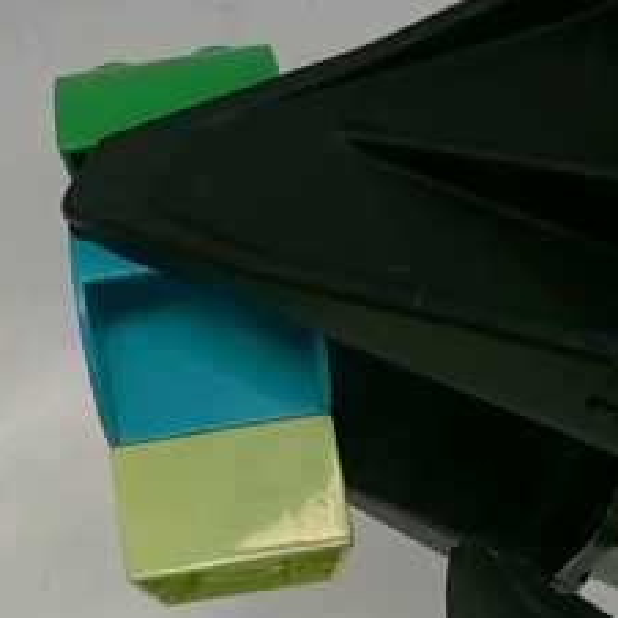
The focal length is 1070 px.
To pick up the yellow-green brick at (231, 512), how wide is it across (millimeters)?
About 30 mm.
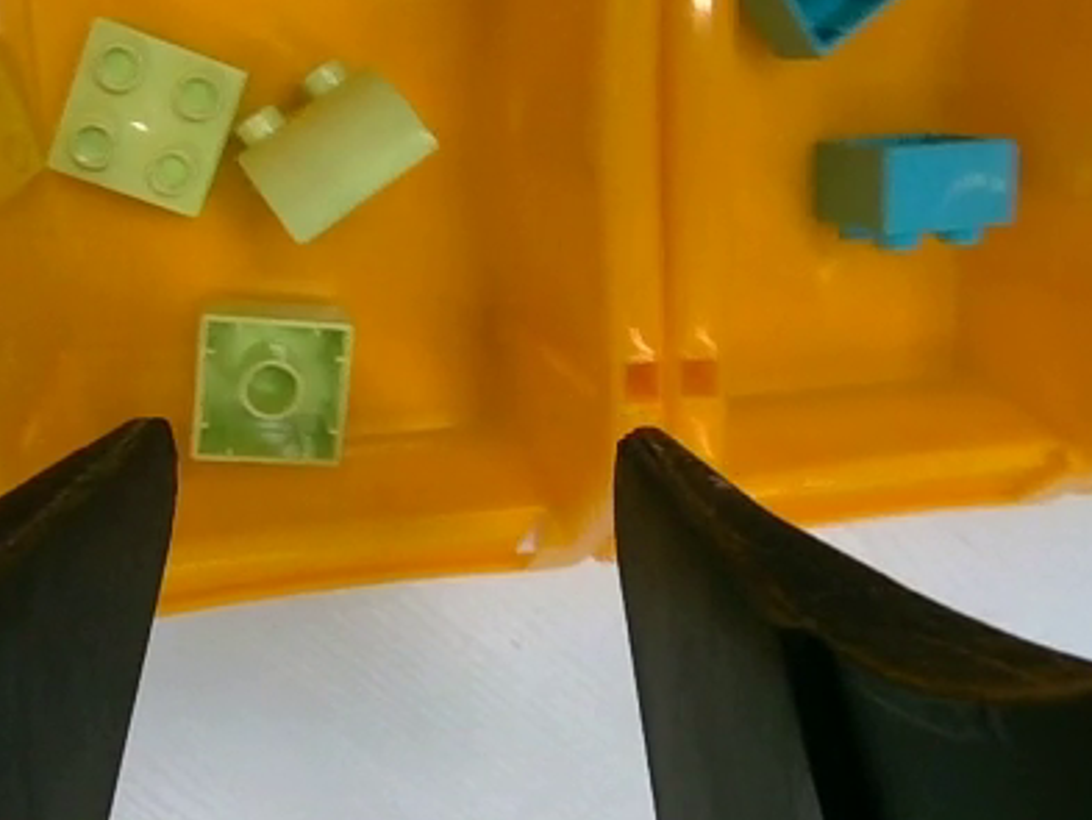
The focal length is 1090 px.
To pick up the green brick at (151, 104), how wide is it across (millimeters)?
About 31 mm.
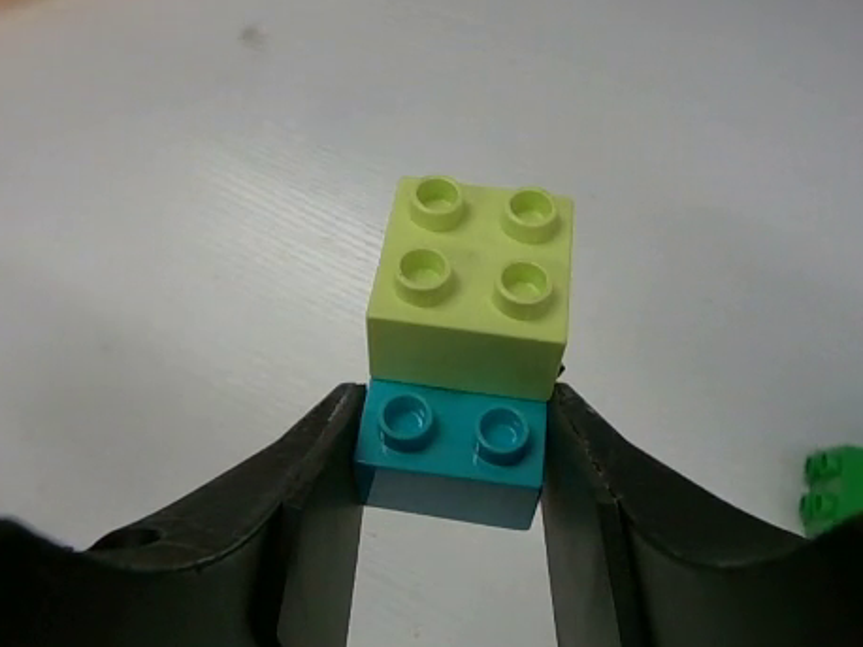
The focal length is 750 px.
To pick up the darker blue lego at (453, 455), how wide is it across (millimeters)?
About 31 mm.
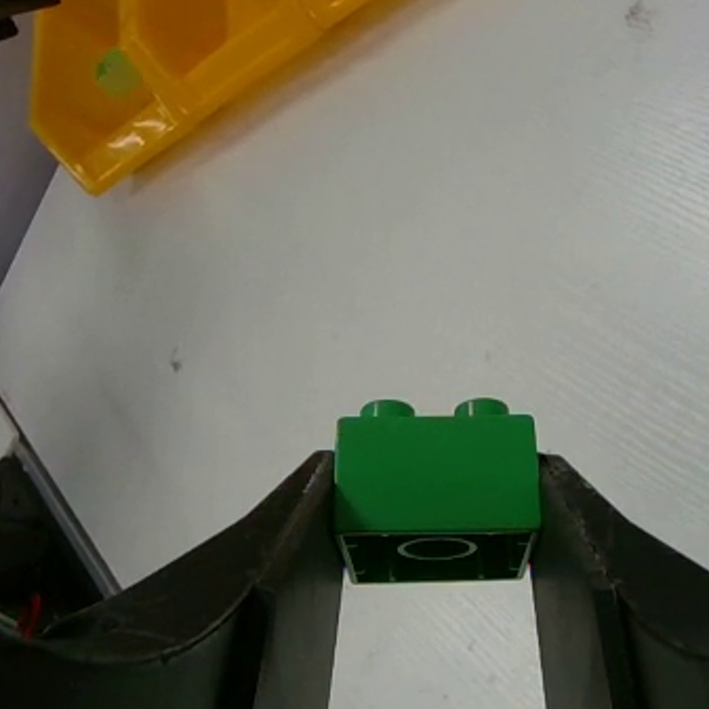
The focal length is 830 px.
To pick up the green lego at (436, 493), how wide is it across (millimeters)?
About 30 mm.
